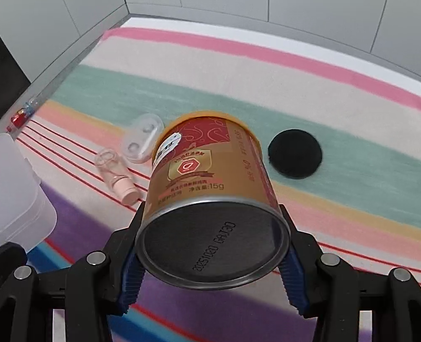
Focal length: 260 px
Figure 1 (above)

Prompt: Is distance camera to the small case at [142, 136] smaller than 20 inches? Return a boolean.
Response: true

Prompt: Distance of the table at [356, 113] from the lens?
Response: About 10.5 inches from the camera.

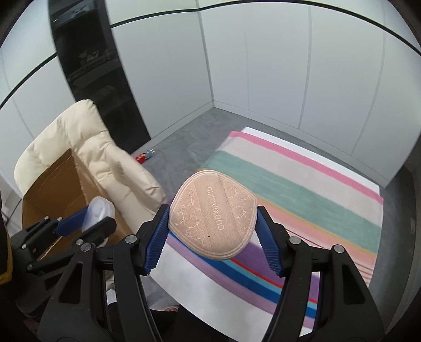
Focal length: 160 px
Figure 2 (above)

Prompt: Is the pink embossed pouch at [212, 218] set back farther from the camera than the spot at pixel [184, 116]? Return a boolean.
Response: false

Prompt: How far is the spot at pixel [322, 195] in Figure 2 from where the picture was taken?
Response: 13.5 inches.

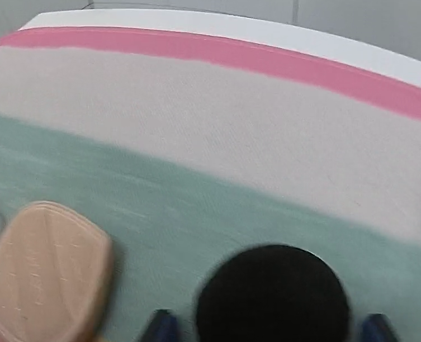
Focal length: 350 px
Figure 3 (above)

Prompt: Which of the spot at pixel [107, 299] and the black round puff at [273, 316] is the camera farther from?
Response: The spot at pixel [107, 299] is the farther one.

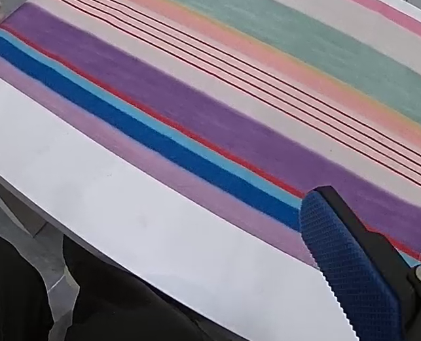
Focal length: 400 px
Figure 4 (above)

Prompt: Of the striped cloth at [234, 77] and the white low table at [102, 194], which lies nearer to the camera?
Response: It looks like the white low table is nearer.

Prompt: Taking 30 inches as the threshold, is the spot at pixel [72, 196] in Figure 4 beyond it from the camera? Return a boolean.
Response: false

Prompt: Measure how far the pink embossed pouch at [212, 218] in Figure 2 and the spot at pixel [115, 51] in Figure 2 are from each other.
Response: ~44.1 inches

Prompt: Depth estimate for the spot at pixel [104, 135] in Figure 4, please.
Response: Around 15.2 inches.

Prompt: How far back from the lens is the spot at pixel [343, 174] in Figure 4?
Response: Its depth is about 16.0 inches.

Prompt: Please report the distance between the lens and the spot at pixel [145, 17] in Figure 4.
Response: Its depth is about 18.2 inches.

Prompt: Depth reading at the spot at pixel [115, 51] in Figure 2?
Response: The depth is 27.1 inches.

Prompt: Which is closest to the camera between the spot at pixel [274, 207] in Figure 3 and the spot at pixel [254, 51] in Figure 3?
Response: The spot at pixel [274, 207] in Figure 3.

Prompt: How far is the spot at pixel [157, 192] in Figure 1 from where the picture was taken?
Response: About 3.4 inches from the camera.

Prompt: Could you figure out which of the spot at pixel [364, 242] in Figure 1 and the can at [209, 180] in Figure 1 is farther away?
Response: My answer is the spot at pixel [364, 242] in Figure 1.

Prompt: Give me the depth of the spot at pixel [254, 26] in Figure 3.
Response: Somewhere near 9.4 inches.

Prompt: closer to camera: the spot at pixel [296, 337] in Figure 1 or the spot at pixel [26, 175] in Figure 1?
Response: I'd say the spot at pixel [26, 175] in Figure 1.

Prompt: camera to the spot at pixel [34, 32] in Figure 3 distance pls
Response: The camera is 12.1 inches from the spot at pixel [34, 32] in Figure 3.

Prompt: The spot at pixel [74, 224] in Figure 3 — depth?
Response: The camera is 5.2 inches from the spot at pixel [74, 224] in Figure 3.

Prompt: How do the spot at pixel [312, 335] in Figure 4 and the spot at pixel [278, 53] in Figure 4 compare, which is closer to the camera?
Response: Going with the spot at pixel [312, 335] in Figure 4.

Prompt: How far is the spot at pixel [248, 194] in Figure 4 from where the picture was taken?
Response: 15.0 inches, roughly.

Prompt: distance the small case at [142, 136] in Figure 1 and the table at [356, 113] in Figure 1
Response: About 9.8 inches.

